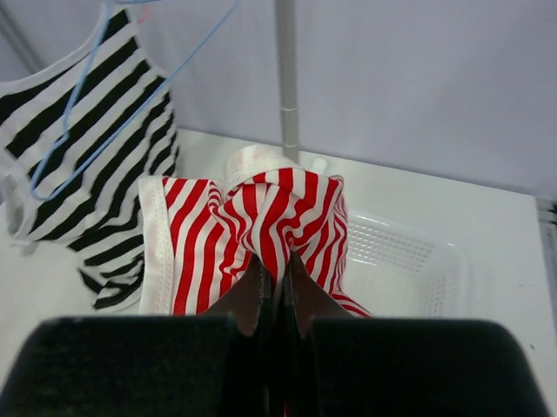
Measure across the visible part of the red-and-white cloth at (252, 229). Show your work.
Real size ≈ 9.8 cm
Edges: (143, 229), (346, 230)
Size in pixels = √((346 − 143)² + (230 − 229)²) = 203 px
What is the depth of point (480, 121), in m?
0.61
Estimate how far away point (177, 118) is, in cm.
81.3
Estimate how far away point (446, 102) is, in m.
0.59
